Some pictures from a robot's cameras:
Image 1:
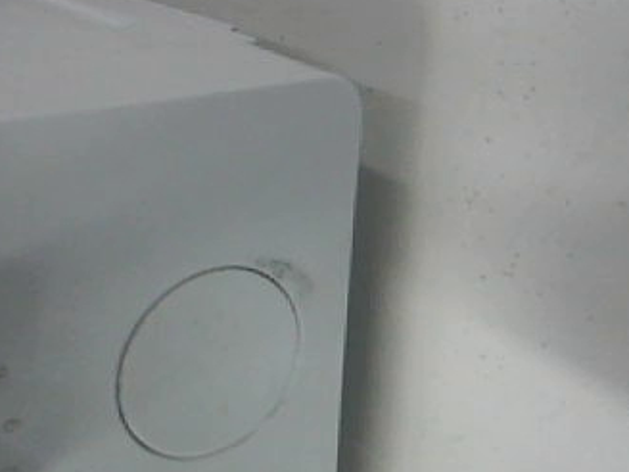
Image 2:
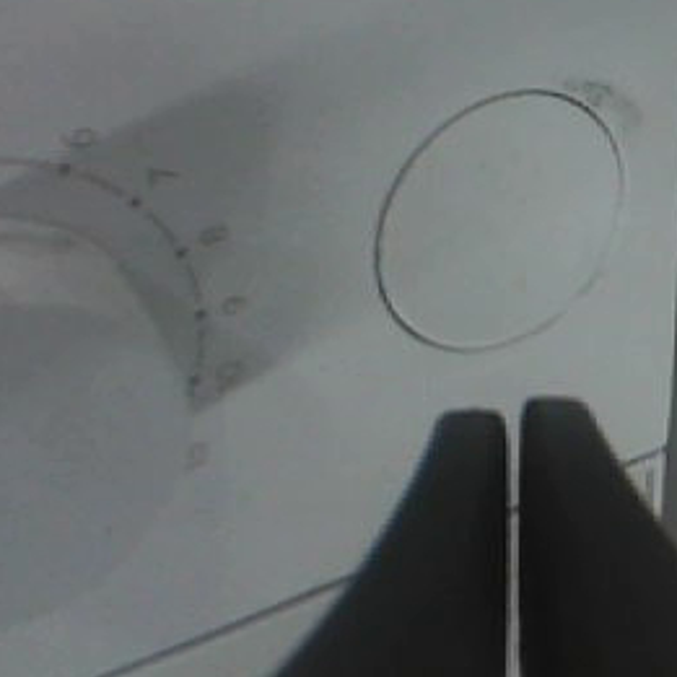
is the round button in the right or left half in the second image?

Right

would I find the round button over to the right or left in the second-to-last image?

Left

